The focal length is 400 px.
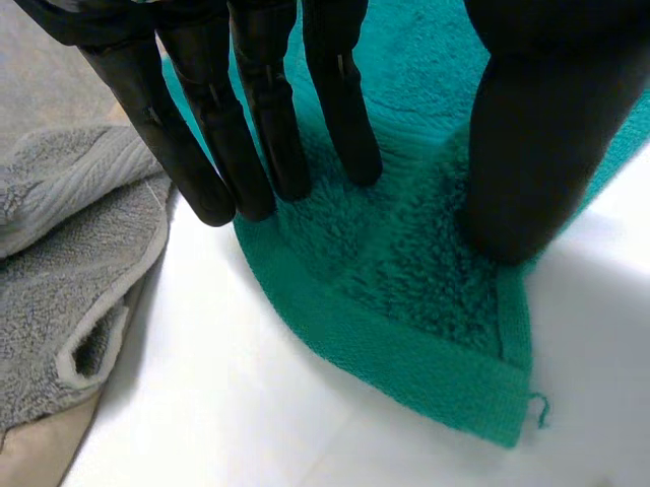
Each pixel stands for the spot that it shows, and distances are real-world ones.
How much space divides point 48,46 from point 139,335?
0.449 m

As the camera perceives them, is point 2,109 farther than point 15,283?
Yes

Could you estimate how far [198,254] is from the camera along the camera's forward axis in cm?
21.0

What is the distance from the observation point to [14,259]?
201mm

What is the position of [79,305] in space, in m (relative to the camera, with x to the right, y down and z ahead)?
(-0.112, 0.027, 0.181)

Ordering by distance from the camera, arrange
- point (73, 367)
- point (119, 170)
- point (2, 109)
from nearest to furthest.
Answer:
point (73, 367) → point (119, 170) → point (2, 109)

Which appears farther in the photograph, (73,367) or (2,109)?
(2,109)

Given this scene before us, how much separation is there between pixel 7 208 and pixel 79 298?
54mm

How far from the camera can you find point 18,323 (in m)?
0.178

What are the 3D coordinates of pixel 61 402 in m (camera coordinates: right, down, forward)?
(-0.105, 0.062, 0.157)

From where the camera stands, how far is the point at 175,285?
0.204 meters

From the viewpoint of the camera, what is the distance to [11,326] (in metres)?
0.178

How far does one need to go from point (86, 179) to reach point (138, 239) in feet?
0.135

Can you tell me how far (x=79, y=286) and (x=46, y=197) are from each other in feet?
0.158

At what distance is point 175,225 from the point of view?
232 mm

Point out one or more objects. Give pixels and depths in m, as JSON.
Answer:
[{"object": "grey towel", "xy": [61, 254], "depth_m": 0.204}]

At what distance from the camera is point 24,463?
0.514 ft

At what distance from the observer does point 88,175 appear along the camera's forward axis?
0.212m
